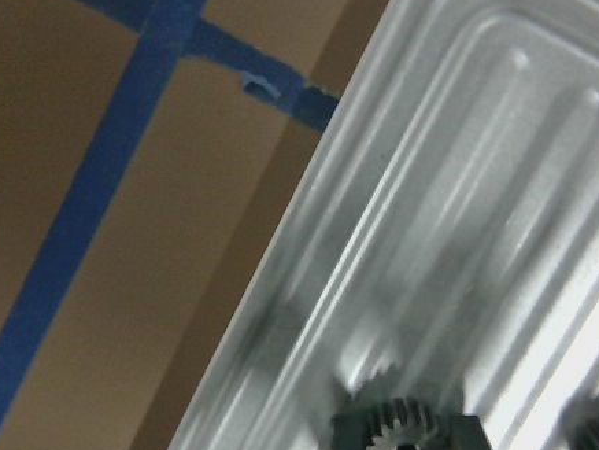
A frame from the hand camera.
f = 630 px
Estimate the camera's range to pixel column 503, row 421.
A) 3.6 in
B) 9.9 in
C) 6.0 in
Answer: C
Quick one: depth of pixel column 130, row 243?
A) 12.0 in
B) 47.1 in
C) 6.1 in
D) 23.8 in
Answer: C
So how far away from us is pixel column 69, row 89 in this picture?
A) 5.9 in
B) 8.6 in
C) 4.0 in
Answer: A
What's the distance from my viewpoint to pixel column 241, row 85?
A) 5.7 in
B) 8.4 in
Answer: A
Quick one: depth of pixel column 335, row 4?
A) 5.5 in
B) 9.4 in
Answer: A
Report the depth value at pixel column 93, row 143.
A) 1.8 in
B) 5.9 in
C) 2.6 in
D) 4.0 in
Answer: B
